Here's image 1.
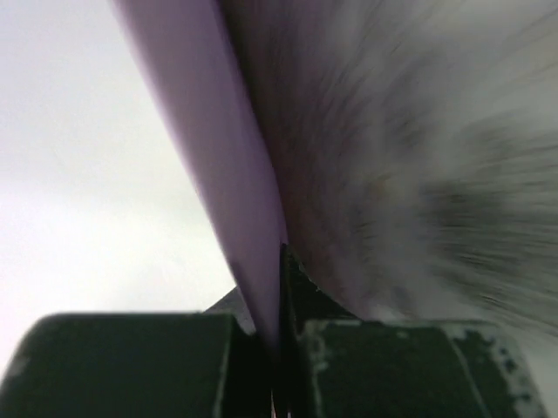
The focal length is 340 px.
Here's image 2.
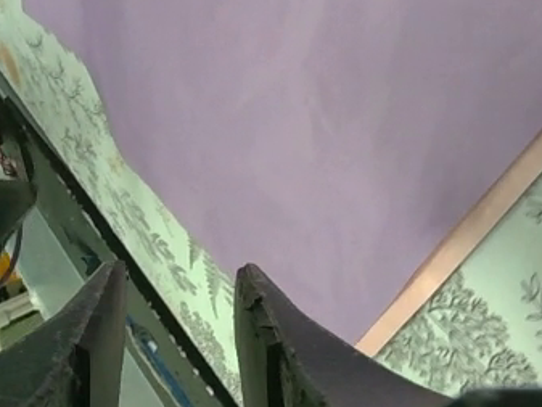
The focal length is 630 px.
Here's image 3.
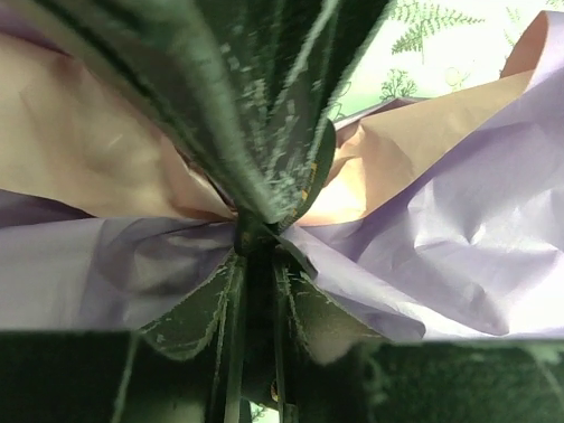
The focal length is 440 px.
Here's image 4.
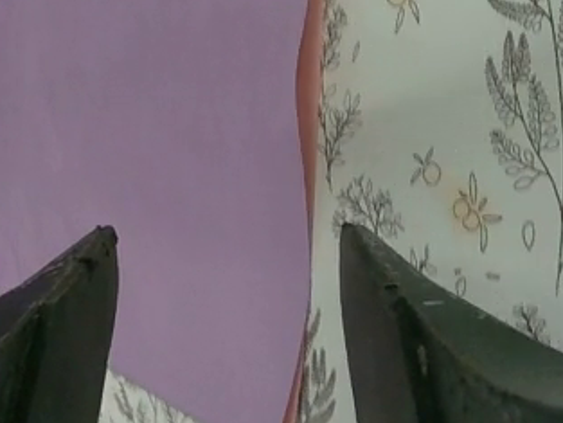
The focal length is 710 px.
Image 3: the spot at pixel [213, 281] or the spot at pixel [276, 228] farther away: the spot at pixel [276, 228]
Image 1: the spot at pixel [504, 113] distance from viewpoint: 0.070 m
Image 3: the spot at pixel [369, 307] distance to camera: 0.135 m
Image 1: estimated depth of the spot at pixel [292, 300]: 0.087 m
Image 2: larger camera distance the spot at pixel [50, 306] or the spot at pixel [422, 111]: the spot at pixel [50, 306]
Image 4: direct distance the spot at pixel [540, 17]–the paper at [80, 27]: 0.221 m
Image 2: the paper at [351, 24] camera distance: 0.155 m
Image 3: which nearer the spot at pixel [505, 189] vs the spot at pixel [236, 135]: the spot at pixel [236, 135]
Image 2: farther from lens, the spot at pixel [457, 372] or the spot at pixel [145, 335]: the spot at pixel [145, 335]
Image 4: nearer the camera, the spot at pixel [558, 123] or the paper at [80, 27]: the spot at pixel [558, 123]
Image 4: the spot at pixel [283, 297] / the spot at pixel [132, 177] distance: 0.096 m
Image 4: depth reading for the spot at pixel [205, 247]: 0.262 m
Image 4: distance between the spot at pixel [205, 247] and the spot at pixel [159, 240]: 0.030 m
